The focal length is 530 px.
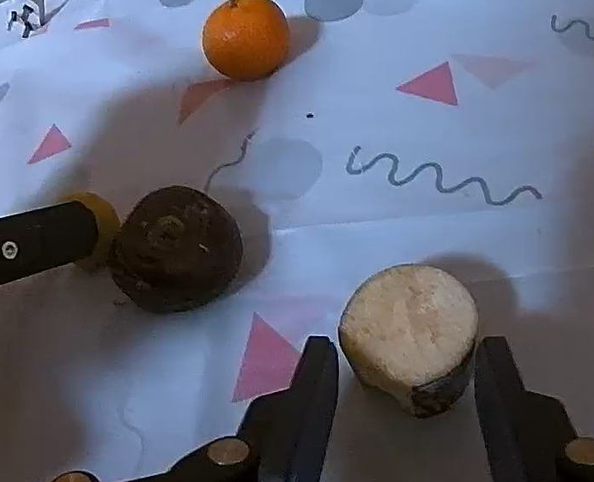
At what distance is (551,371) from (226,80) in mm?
184

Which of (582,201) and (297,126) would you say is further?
(297,126)

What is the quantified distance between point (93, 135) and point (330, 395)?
18.6 cm

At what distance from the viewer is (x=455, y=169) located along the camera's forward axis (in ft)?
0.569

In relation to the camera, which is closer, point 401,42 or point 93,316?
point 93,316

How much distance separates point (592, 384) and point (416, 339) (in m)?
0.051

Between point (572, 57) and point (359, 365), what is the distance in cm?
16.0

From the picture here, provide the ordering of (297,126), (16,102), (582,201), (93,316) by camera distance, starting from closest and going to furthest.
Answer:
1. (582,201)
2. (93,316)
3. (297,126)
4. (16,102)

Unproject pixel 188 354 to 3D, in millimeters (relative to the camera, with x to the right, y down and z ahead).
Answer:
(-34, 35, 158)

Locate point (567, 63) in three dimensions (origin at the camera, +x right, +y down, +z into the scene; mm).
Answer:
(110, -74, 189)

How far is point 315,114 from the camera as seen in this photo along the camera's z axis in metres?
0.207

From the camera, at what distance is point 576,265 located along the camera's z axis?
140mm

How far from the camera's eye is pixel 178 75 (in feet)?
0.814

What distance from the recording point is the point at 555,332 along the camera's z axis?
131mm

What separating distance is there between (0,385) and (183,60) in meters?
0.174

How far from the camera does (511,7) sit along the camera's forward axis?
0.716 feet

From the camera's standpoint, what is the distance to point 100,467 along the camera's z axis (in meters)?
0.142

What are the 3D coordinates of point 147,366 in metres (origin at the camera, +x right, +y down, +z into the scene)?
(-0.048, 0.039, 0.159)

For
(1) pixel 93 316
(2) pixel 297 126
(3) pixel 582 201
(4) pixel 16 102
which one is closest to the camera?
(3) pixel 582 201

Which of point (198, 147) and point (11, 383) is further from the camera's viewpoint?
point (198, 147)

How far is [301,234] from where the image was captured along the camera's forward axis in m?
0.174

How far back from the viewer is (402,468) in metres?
0.123

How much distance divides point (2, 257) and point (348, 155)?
0.123 meters
